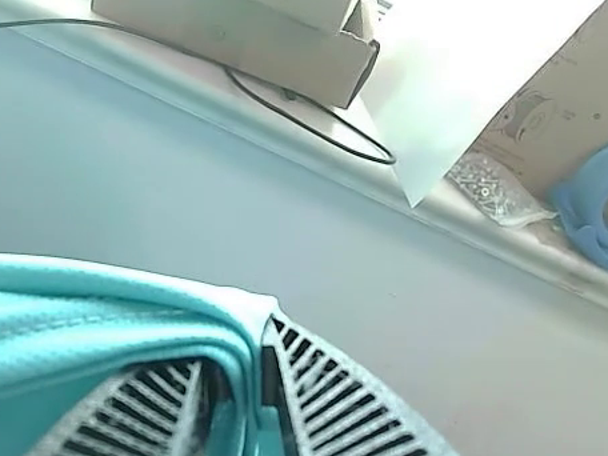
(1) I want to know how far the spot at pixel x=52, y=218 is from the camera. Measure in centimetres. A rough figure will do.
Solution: Approximately 53 cm
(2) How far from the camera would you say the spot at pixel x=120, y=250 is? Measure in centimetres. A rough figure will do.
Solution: Approximately 54 cm
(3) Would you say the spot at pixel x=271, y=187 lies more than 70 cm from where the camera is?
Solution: No
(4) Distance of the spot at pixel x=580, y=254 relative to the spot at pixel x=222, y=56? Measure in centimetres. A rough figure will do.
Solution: Approximately 31 cm
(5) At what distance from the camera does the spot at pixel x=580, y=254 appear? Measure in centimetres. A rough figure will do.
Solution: Approximately 47 cm
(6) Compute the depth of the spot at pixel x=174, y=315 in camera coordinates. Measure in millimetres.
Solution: Approximately 125 mm
